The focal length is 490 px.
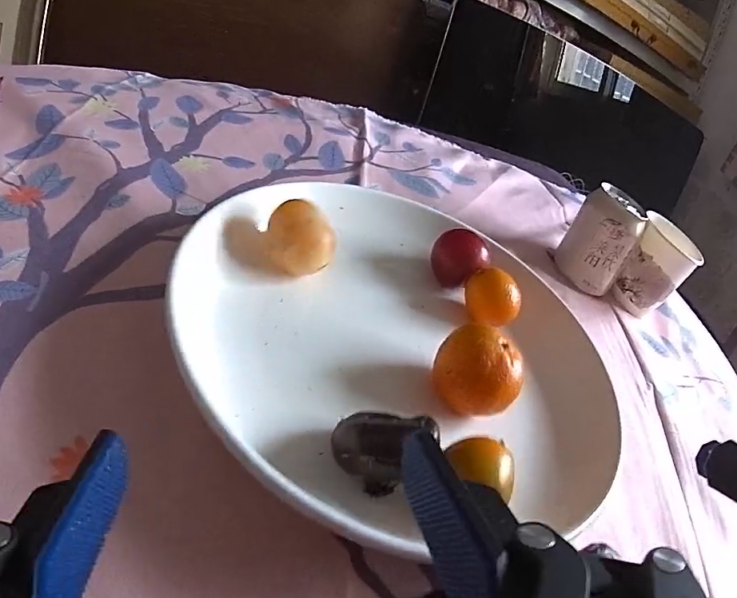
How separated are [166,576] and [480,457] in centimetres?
12.2

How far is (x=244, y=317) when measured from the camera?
0.237m

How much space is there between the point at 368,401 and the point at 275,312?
67 millimetres

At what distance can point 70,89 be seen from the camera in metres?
0.368

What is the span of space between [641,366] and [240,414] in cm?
33.6

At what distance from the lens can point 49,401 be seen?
0.554 feet

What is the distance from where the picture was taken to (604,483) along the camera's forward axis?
8.16 inches

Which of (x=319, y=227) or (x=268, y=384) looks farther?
(x=319, y=227)

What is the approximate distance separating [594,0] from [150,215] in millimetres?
1256

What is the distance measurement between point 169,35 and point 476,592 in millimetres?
1108

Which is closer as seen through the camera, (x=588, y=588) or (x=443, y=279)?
(x=588, y=588)

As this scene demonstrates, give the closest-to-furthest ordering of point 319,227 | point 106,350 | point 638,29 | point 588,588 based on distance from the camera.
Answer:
point 588,588 → point 106,350 → point 319,227 → point 638,29

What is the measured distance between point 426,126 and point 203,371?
3.382 ft

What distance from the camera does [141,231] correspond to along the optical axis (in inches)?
10.39

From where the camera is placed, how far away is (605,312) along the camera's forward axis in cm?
41.2

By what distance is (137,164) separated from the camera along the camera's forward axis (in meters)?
0.319

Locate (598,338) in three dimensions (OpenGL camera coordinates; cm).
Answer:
(19.1, -3.0, -37.4)

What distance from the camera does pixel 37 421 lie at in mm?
160

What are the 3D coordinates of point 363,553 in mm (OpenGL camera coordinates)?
(2, -100, -177)

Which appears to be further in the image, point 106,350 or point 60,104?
point 60,104

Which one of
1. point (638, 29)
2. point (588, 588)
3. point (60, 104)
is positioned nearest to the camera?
point (588, 588)

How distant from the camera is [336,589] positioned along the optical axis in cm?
16.2

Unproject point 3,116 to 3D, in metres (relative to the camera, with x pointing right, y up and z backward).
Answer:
(-0.302, 0.165, -0.314)
